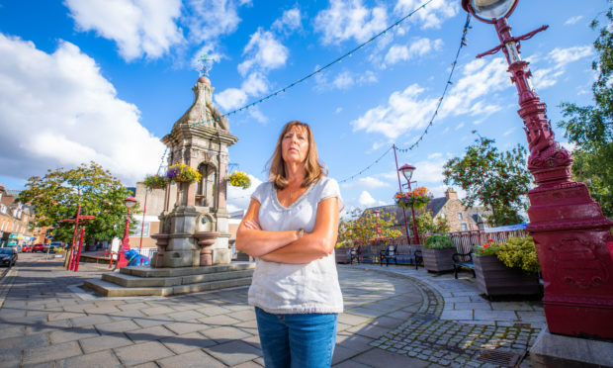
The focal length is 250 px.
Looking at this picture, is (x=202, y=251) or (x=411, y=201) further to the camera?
(x=411, y=201)

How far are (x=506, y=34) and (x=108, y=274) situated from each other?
421 inches

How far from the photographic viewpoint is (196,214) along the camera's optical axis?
27.3ft

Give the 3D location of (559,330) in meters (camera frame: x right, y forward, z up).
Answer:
(2.45, 2.44, -1.43)

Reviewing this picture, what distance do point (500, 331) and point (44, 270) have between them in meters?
21.4

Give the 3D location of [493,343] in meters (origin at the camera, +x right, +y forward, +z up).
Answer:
(2.18, 2.92, -1.86)

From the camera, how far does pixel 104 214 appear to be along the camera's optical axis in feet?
55.5

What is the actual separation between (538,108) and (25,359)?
6.37 metres

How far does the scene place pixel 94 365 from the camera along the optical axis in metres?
2.66

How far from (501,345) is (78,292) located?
9478mm

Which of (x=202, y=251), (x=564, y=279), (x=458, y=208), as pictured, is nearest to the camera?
(x=564, y=279)

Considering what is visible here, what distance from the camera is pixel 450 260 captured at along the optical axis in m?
8.27

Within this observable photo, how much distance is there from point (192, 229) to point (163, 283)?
191 cm

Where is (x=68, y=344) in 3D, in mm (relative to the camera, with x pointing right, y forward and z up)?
(-3024, 3197, -2043)

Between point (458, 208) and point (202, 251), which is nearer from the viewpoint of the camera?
point (202, 251)

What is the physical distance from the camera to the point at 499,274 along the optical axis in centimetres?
460

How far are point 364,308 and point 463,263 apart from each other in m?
4.44

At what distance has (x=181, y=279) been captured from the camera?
684 centimetres

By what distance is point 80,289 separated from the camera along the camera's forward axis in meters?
7.45

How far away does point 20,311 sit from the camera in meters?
4.91

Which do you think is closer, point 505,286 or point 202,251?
point 505,286

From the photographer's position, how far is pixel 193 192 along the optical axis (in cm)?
856

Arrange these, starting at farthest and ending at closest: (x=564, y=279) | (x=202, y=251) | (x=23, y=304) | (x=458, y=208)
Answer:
(x=458, y=208), (x=202, y=251), (x=23, y=304), (x=564, y=279)
